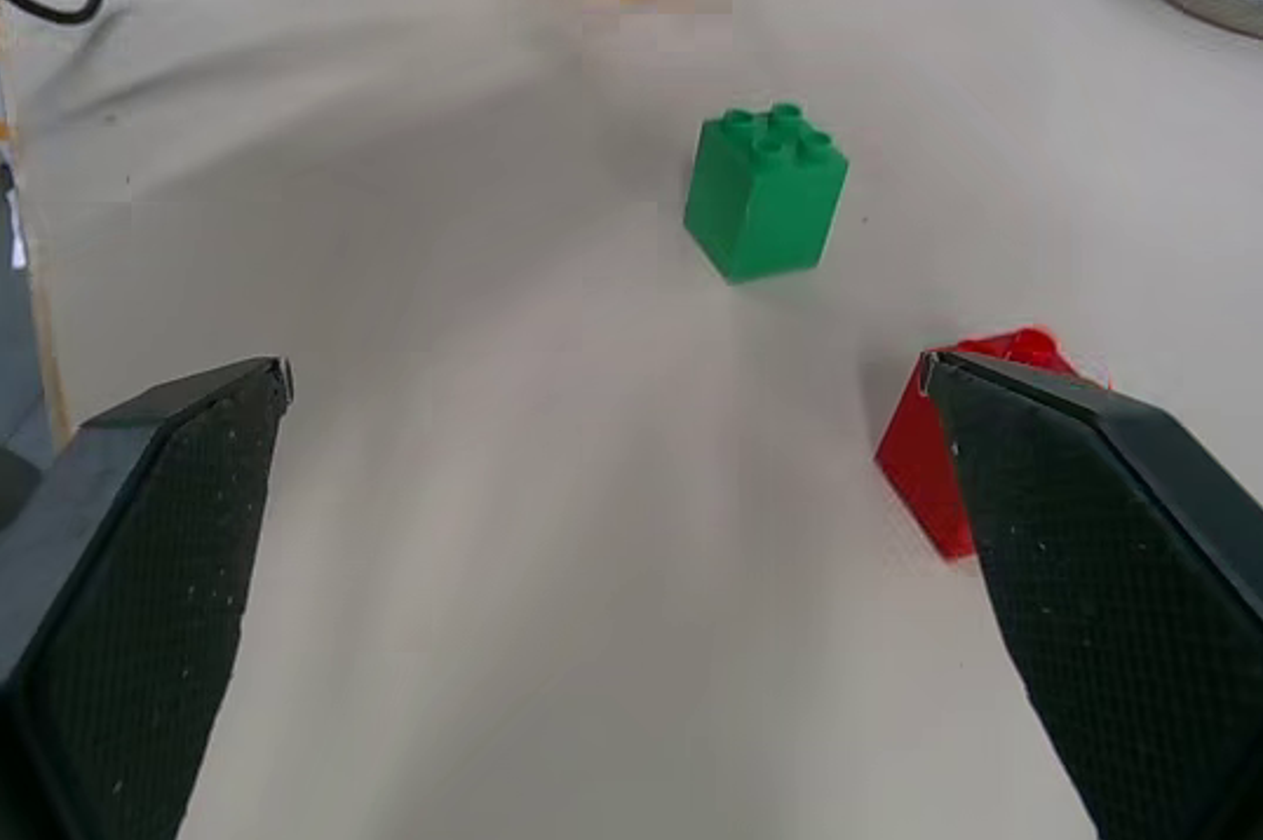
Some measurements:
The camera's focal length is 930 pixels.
Does the green cube at (766, 174) or the red cube at (914, 456) sit farther from the camera?
Answer: The green cube
is the green cube at (766, 174) thinner than 1.7 centimetres across
True or false?
Answer: False
